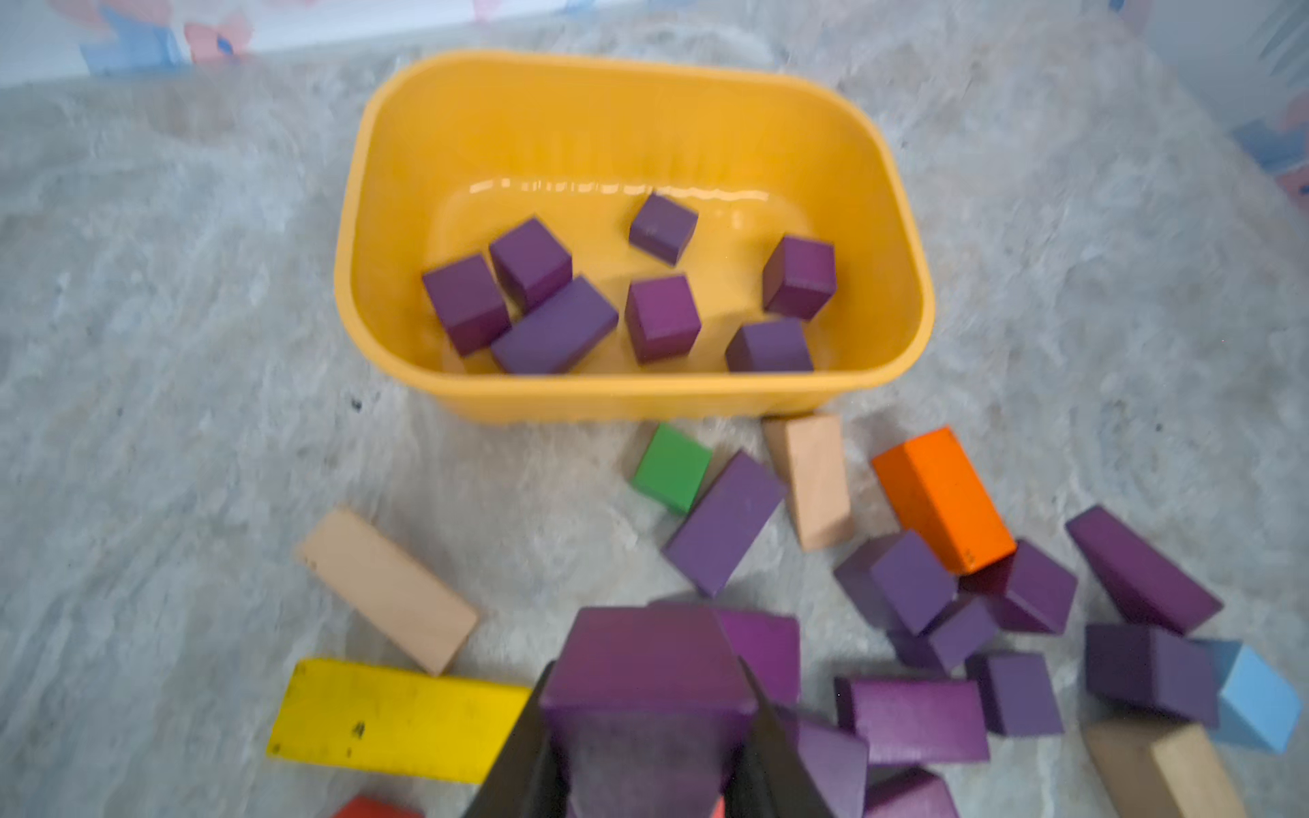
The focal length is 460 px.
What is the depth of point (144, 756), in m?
0.166
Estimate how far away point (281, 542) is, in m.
0.194
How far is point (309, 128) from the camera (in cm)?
26.6
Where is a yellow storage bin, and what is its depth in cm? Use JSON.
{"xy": [498, 138], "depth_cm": 24.1}
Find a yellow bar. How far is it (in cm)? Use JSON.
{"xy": [379, 720], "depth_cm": 16.6}
